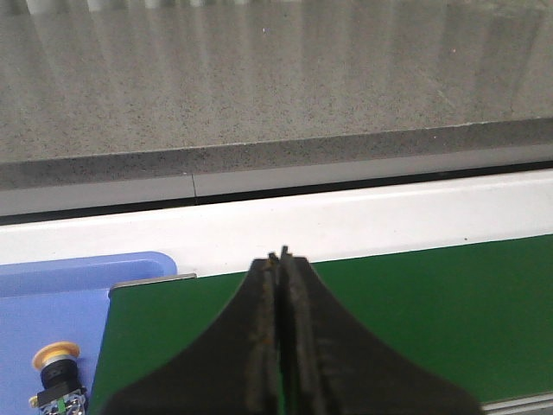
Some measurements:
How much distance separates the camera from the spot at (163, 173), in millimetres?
549 millimetres
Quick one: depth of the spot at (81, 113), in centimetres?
59 centimetres
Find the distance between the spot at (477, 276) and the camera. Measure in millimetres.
393 millimetres
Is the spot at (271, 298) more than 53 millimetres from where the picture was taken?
Yes
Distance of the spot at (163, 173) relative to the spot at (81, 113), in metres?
0.16 metres
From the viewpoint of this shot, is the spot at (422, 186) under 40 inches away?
Yes
